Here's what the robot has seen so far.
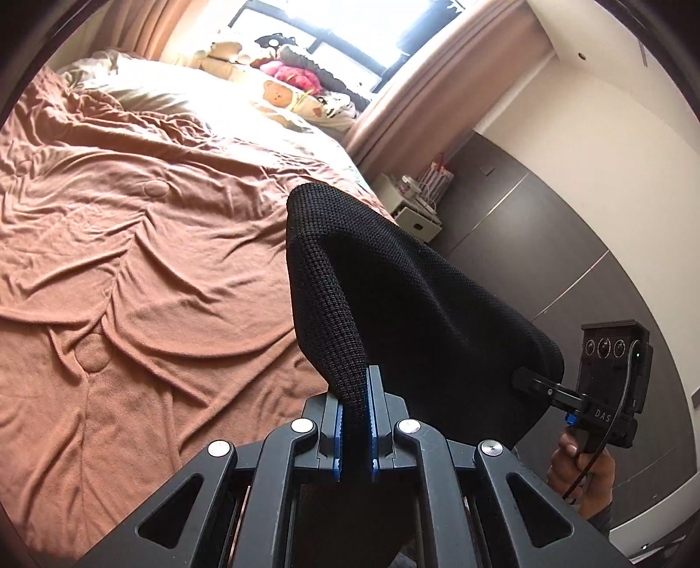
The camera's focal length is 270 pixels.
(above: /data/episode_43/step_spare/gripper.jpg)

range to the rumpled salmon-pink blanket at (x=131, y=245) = 327 mm
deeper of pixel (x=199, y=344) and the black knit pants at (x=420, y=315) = Pixel (x=199, y=344)
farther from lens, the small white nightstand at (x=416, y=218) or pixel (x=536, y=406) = The small white nightstand at (x=416, y=218)
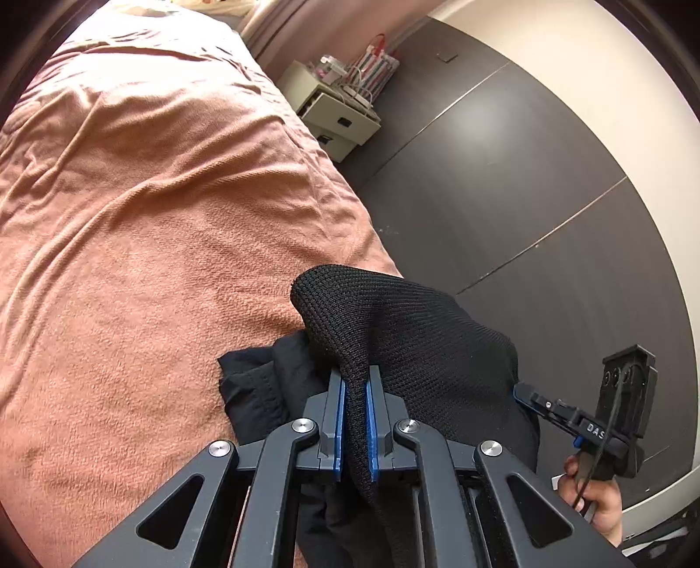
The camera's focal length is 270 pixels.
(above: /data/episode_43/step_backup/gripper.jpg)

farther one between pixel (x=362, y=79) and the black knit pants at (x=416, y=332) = Pixel (x=362, y=79)
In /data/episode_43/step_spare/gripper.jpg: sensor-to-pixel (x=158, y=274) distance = 332 mm
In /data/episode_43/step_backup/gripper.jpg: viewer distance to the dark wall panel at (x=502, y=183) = 855 mm
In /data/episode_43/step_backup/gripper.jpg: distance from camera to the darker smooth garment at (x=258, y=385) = 133 mm
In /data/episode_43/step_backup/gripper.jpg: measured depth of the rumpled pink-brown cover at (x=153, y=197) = 155 mm
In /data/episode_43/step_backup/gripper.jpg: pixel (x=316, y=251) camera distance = 258 mm
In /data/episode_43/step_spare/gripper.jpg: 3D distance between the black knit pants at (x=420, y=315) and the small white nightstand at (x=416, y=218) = 1627 mm
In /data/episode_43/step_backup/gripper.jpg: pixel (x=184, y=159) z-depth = 181 mm
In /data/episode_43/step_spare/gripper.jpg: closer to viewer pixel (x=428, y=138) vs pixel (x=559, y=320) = Pixel (x=559, y=320)
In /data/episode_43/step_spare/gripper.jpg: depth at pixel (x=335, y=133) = 1494 mm
